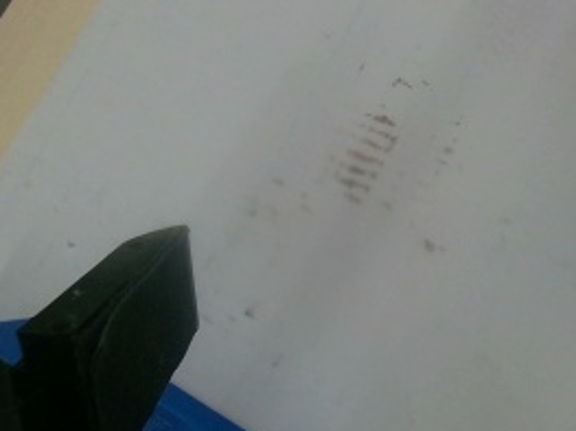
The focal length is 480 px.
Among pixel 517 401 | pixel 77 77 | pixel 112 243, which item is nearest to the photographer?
pixel 517 401

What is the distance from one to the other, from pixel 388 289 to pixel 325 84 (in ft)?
0.556

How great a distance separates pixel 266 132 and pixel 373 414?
9.04 inches

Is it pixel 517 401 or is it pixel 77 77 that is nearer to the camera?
pixel 517 401

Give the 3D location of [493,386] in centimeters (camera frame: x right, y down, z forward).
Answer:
(14.9, 12.3, 32.7)

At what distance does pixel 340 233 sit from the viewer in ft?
1.187

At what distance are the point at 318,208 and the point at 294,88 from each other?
3.93 inches

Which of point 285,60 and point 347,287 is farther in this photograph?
point 285,60

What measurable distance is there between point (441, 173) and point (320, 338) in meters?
0.154

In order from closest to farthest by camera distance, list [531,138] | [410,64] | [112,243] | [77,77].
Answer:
1. [531,138]
2. [410,64]
3. [112,243]
4. [77,77]

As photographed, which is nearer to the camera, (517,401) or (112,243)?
(517,401)

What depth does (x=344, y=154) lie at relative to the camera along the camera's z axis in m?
0.369

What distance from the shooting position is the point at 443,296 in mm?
342

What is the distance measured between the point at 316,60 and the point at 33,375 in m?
0.355

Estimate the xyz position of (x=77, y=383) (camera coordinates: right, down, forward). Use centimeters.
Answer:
(-2.7, 2.2, 6.5)

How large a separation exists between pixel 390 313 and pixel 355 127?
0.478 feet

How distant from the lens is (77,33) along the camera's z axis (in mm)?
427

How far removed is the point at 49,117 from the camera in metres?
0.421

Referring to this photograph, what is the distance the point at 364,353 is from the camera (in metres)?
0.347

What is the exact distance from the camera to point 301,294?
1.184ft

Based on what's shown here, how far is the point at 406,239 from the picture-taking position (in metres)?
0.352

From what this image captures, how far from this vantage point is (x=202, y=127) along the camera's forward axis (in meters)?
0.394

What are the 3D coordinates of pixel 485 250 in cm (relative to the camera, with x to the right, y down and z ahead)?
(14.7, 2.6, 34.0)
